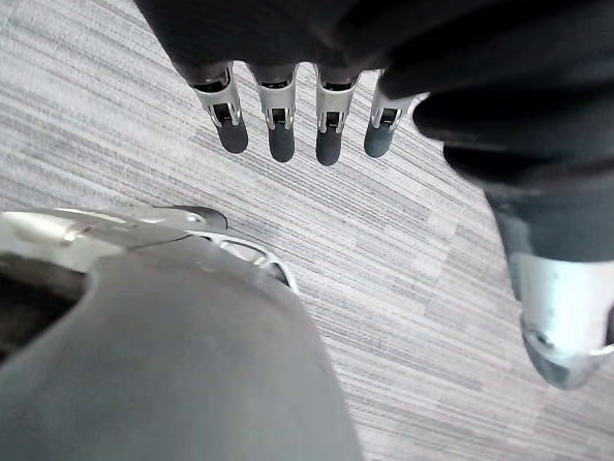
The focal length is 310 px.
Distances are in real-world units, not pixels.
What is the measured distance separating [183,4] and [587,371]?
0.154 meters

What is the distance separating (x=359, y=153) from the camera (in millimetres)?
668

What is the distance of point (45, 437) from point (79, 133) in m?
0.595

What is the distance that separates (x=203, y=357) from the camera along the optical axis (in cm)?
10.6

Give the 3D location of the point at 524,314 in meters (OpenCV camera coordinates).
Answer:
(0.069, 0.027, 0.099)

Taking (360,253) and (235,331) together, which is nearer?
(235,331)

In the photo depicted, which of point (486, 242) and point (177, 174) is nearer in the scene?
point (177, 174)

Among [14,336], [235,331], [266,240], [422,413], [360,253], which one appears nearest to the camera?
[14,336]

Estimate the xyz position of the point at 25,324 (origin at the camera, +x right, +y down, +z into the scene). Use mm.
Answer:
(-84, 28, 97)

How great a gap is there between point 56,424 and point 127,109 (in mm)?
590

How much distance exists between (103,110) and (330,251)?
470mm

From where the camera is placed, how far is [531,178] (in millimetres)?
63

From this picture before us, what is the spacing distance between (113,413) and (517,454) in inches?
43.12

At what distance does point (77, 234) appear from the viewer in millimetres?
160

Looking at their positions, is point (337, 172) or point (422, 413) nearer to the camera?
point (337, 172)

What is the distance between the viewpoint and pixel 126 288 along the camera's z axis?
0.126m

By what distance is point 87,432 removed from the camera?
0.073 m

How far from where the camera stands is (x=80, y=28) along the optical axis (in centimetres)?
52.7

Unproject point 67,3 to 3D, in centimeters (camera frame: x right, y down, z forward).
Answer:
(-38.6, -36.6, 52.1)

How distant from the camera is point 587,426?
0.886 m

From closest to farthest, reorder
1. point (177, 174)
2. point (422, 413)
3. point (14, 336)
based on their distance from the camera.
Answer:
point (14, 336)
point (177, 174)
point (422, 413)

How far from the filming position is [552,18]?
0.148ft

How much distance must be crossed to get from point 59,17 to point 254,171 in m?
0.387
